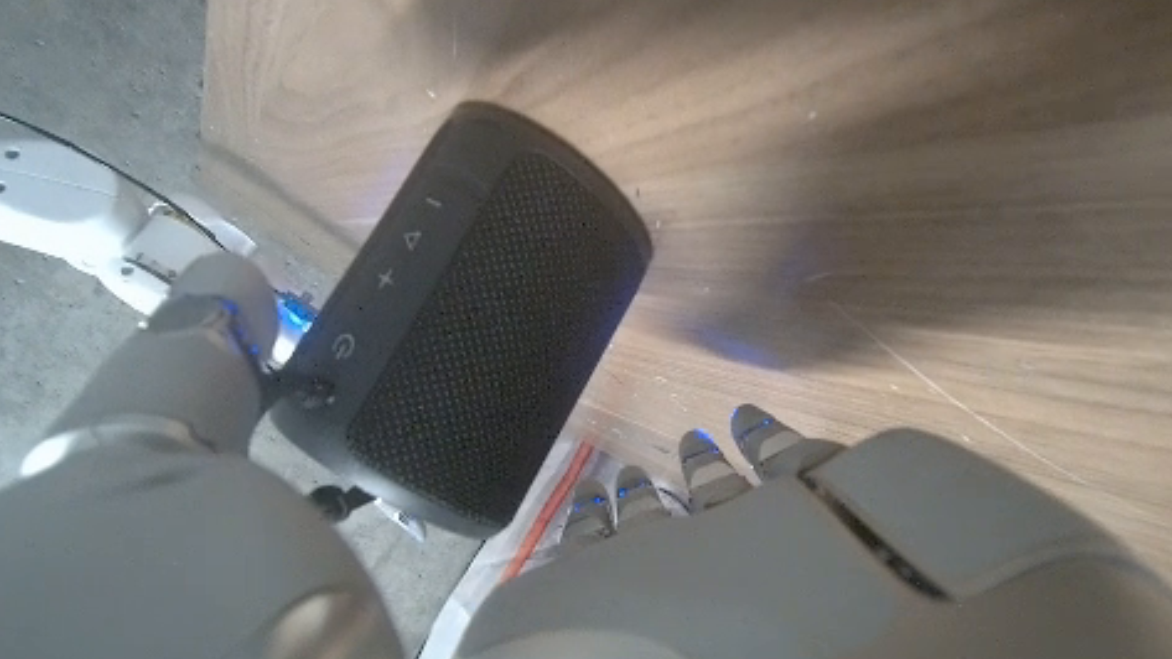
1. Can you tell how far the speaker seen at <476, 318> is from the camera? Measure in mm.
About 147 millimeters
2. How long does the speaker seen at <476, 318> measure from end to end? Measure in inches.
About 4.0 inches
